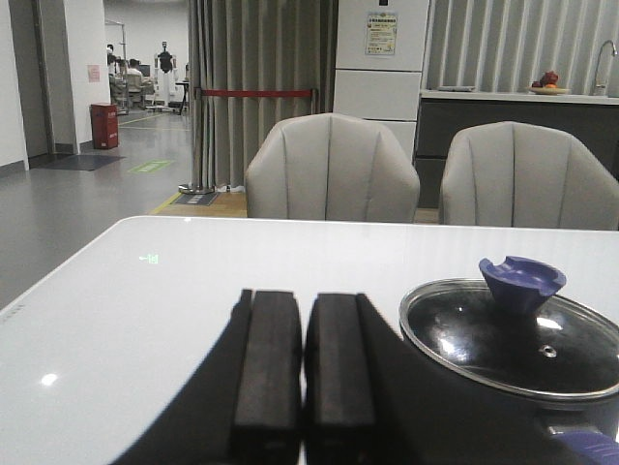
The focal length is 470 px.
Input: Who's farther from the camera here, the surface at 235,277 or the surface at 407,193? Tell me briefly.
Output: The surface at 407,193, I'd say.
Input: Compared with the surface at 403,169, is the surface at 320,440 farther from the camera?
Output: No
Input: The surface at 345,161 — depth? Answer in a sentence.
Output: It's roughly 1.38 m from the lens.
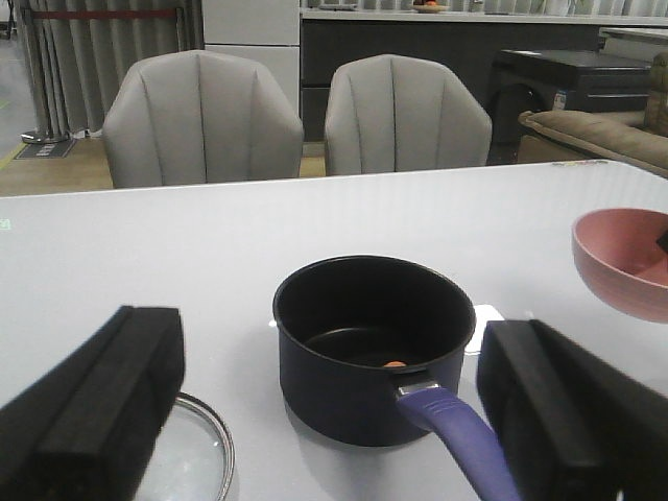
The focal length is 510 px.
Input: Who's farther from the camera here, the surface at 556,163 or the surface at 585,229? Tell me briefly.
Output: The surface at 556,163, I'd say.
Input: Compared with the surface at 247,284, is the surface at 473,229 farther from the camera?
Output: Yes
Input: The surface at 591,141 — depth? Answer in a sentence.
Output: It's roughly 1.65 m from the lens.
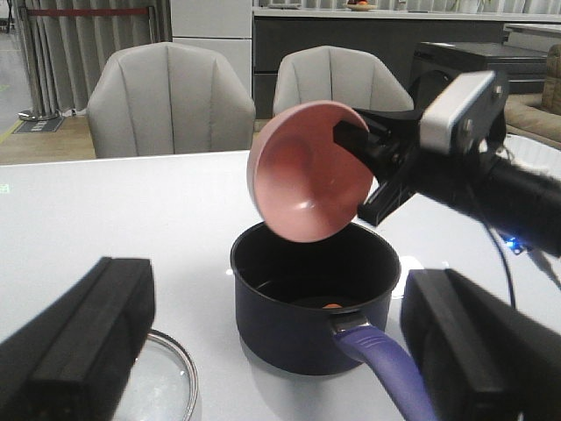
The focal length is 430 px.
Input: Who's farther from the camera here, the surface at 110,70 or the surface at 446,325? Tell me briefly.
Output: The surface at 110,70, I'd say.
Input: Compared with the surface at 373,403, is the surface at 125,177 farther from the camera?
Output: Yes
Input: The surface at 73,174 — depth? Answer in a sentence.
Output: It's roughly 0.81 m from the lens.
